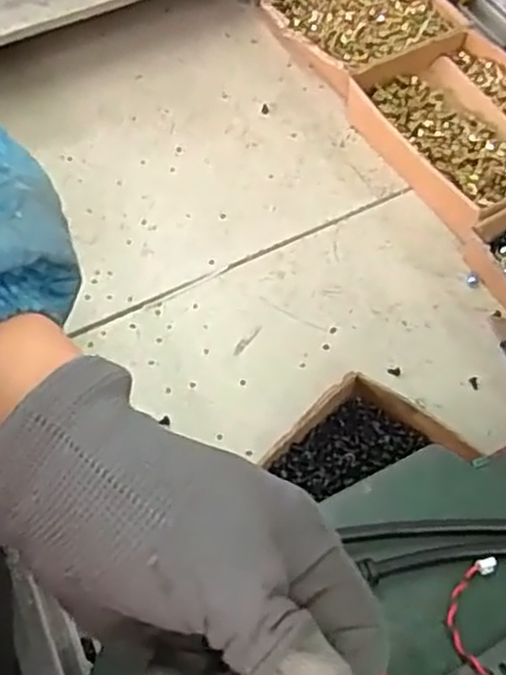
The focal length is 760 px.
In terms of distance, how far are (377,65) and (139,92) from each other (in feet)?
0.834

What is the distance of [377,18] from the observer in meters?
0.783

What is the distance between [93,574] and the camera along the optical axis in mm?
223

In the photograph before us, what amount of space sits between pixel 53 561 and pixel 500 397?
434 millimetres

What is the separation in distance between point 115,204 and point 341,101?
0.842ft

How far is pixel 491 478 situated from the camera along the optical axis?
1.505 feet

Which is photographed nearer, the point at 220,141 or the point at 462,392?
the point at 462,392

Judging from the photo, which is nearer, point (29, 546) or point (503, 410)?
point (29, 546)

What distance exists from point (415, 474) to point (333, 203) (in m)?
0.314

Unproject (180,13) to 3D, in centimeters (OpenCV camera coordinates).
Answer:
(-8.5, -38.1, 88.3)

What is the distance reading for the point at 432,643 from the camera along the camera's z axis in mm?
404

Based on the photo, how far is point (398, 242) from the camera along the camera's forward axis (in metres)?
0.667

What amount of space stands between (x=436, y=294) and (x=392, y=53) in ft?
0.903

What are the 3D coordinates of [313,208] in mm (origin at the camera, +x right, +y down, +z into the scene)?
(56, -119, 695)

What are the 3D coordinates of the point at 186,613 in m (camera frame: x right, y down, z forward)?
(-0.019, 0.079, 0.219)

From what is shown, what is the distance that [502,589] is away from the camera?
423mm

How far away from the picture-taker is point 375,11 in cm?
79.2

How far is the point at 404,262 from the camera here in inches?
25.81

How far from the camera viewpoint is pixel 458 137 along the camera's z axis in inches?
27.40

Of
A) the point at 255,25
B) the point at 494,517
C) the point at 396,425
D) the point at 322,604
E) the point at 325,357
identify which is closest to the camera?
the point at 322,604

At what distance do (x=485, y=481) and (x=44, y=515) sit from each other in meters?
0.311

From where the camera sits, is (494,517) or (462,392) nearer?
(494,517)

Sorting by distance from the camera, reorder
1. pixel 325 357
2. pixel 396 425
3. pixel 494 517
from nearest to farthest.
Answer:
pixel 494 517
pixel 396 425
pixel 325 357
